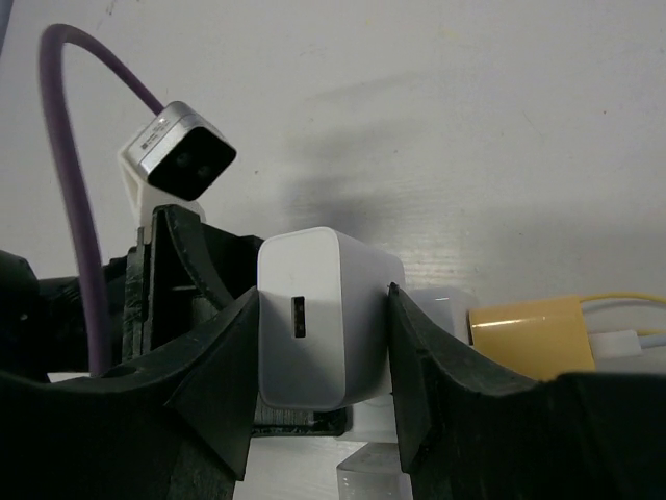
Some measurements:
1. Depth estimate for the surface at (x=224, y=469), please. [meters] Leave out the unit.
0.094
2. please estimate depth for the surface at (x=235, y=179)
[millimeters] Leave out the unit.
348
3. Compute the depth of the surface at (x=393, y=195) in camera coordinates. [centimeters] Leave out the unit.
28.6
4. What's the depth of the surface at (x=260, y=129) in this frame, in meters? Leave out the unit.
0.347
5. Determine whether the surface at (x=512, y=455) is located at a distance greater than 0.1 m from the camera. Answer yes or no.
No
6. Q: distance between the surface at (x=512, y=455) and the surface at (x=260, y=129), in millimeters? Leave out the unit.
338
